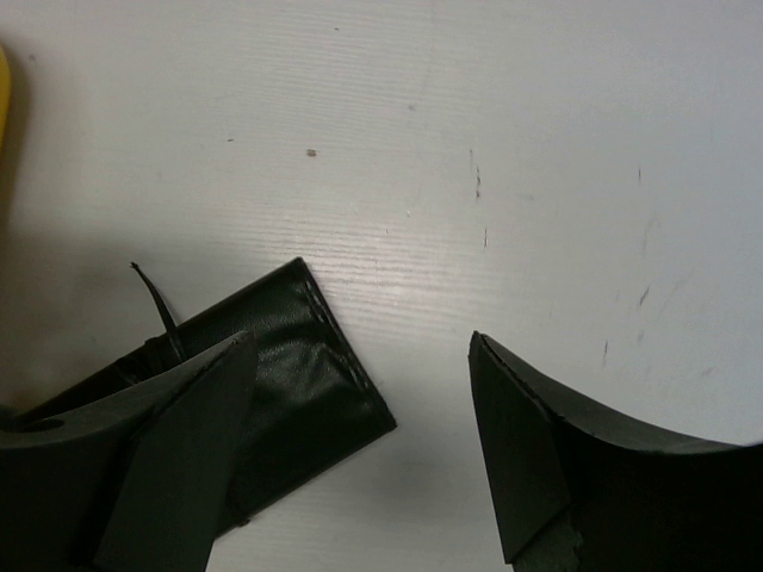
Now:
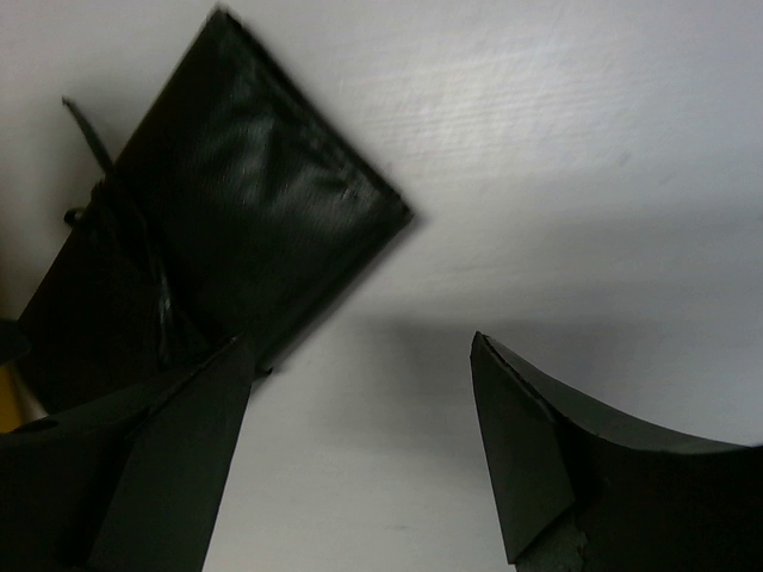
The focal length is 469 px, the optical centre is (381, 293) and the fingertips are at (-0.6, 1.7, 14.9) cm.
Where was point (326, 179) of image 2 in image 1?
[347, 387]
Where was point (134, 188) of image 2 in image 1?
[190, 351]
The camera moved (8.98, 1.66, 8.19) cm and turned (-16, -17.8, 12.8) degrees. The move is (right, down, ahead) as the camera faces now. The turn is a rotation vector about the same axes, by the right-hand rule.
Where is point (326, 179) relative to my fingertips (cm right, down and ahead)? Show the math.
Match in image 1: (347, 387)
Lens distortion: small
Corrected for the turn = (347, 387) rotated by (16, 17.8, -12.8) degrees = (501, 244)
Parallax in x = 501 - 326 = 175 px
Pixels from centre = 501 - 381 = 120 px
Depth = (focal length * move right - pixels from centre * move ahead) / parallax = (469 * 8.98 - 120 * 8.19) / 175 = (4211.62 - 982.8) / 175 = 3228.82 / 175 = 18.5 cm
Right of the camera = (x - centre x) * depth / focal length = (326 - 381) * 18.5 / 469 = -2.2 cm
Down from the camera = (y - centre y) * depth / focal length = (179 - 293) * 18.5 / 469 = -4.5 cm
Offset = (right, down, depth) - fingertips = (-2.2, -4.5, 18.5) - (-0.6, 1.7, 14.9) = (-1.6, -6.2, 3.6) cm
Between the fingers? no
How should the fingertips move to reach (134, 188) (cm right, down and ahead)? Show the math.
Match in image 1: (190, 351)
Lens distortion: small
Corrected for the turn = (190, 351) rotated by (16, 17.8, -12.8) degrees = (347, 242)
Parallax in x = 347 - 134 = 213 px
Pixels from centre = 347 - 381 = -34 px
Depth = (focal length * move right - pixels from centre * move ahead) / parallax = (469 * 8.98 - (-34) * 8.19) / 213 = (4211.62 - (-278.46)) / 213 = 4490.08 / 213 = 21.1 cm
Right of the camera ≈ -11.3 cm
Down from the camera ≈ -4.8 cm
Offset = (right, down, depth) - fingertips = (-11.3, -4.8, 21.1) - (-0.6, 1.7, 14.9) = (-10.7, -6.5, 6.2) cm
Between the fingers? no
